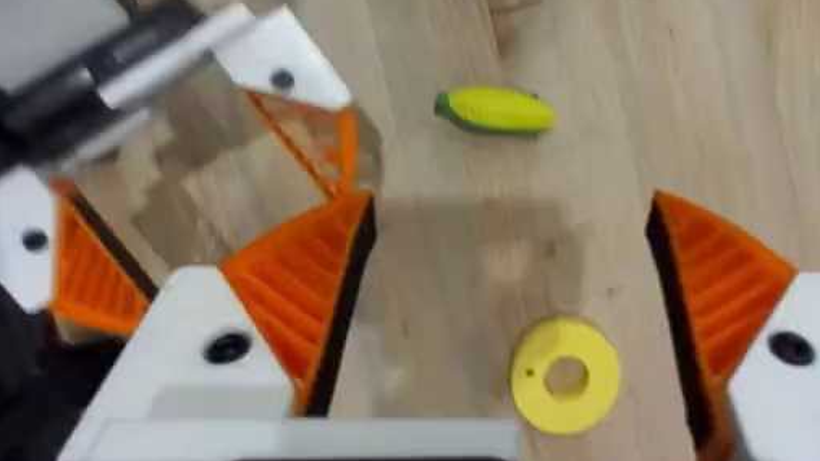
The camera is forty-seven centimetres above the table.
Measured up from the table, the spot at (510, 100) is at three centimetres.
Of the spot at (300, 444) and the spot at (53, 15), the spot at (300, 444) is higher.
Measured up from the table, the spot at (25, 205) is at eighteen centimetres.
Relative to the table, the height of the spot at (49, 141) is seventeen centimetres.
